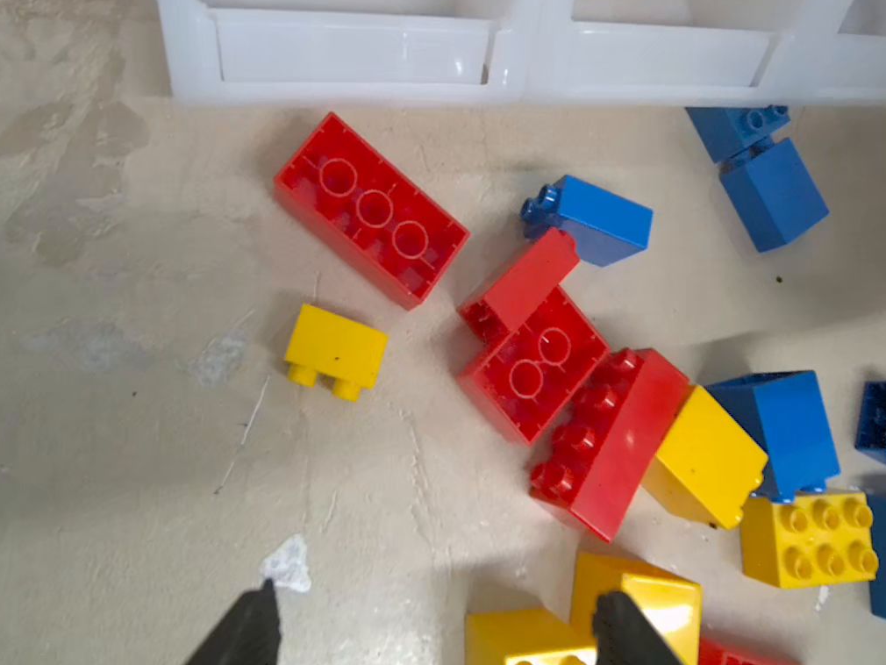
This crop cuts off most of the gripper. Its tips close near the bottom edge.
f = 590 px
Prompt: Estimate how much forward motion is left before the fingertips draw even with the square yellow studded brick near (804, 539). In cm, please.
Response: Close to 10.4 centimeters.

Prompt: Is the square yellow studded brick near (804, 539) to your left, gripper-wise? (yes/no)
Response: no

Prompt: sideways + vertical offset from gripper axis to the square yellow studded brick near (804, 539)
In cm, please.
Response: It's 14.5 centimeters to the right and 9.9 centimeters down.

